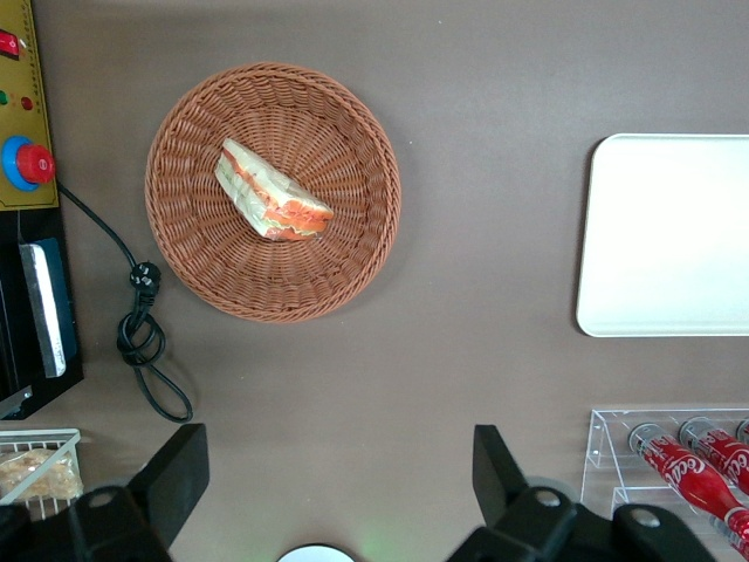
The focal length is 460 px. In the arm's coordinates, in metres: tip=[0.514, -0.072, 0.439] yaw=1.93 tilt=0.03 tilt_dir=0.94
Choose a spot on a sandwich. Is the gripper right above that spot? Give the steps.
Sandwich: pixel (273, 193)
Spot straight below the gripper: (360, 269)
Error right in the image ≈ -0.085 m
Error up in the image ≈ 0.090 m
Image right, in the arm's axes = (cos(yaw), sin(yaw)) = (cos(1.93), sin(1.93)) = (-0.352, 0.936)
Image up, in the arm's axes = (-sin(yaw), cos(yaw)) = (-0.936, -0.352)
Move = error right × image right + error up × image up = -0.085 × (-0.352, 0.936) + 0.090 × (-0.936, -0.352) = (-0.054, -0.111) m
New position = tip + move = (0.514, -0.072) + (-0.054, -0.111) = (0.460, -0.183) m
Distance to move = √((-0.054)² + (-0.111)²) = 0.123 m
Lined up (within 0.02 m)? 0.123 ≥ 0.02, so no
